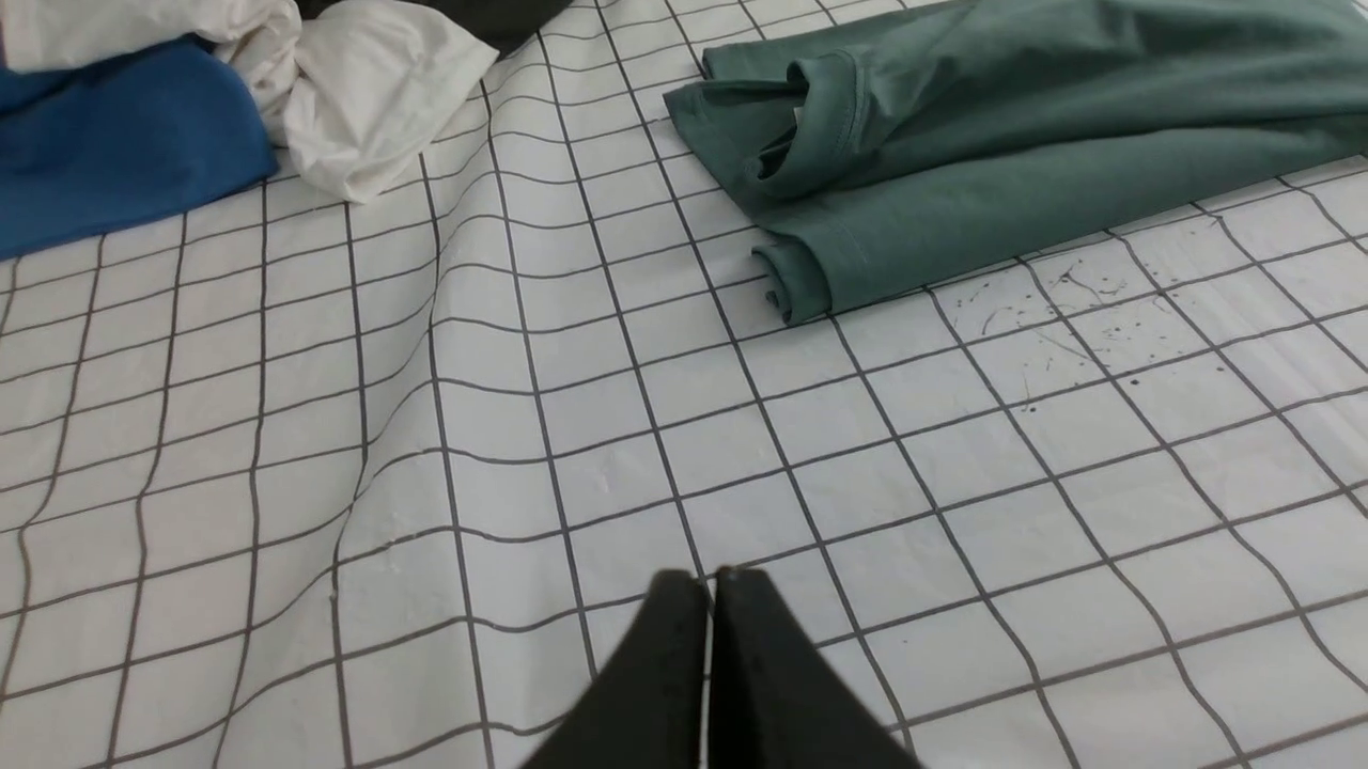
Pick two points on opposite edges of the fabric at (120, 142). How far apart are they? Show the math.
True size ≈ 10.2 cm
Opposite edges: (101, 63), (141, 222)
Apparent size = √((141 - 101)² + (222 - 63)²) = 164 px
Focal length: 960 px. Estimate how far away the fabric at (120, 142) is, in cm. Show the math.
Depth = focal length · true size / apparent size = 960 · 10.2 / 164 = 59.7 cm
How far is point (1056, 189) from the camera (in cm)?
45.5
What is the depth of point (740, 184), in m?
0.523
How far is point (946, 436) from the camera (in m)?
0.402
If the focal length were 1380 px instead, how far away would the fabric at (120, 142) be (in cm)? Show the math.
Depth = focal length · true size / apparent size = 1380 · 10.2 / 164 = 85.8 cm
